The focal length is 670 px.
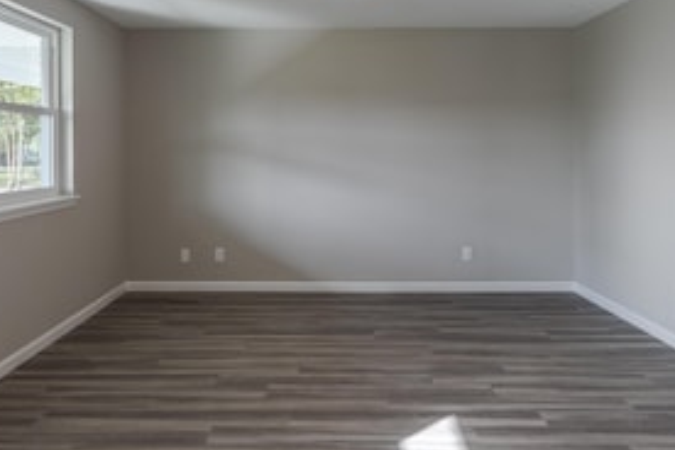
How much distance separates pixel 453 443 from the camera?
3166mm

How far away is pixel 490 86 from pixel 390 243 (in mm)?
1699

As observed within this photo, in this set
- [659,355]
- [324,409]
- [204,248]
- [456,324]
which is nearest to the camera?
[324,409]

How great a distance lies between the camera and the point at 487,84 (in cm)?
609

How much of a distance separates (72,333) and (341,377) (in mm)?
2073

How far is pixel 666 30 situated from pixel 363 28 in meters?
2.48

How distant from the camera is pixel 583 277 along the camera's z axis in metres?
6.12

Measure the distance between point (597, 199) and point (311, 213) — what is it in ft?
8.08

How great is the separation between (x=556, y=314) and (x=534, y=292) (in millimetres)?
769

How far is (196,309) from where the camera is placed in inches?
221

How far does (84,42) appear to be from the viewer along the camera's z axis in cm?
497

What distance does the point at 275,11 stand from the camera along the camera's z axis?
16.8 feet

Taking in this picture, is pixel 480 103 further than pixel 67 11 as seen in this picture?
Yes

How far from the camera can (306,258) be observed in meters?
6.23

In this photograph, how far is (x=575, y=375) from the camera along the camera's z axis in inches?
161

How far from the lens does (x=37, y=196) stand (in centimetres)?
455

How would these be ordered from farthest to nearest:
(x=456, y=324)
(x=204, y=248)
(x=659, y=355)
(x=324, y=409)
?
1. (x=204, y=248)
2. (x=456, y=324)
3. (x=659, y=355)
4. (x=324, y=409)

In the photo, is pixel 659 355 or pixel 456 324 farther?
pixel 456 324

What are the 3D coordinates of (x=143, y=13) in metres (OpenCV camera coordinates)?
(-1.56, -1.71, 5.18)

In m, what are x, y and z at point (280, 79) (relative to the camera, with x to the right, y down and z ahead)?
(-0.53, -1.35, 6.02)

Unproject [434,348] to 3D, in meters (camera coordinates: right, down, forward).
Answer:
(0.63, 0.79, 4.61)

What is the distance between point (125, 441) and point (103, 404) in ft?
1.61
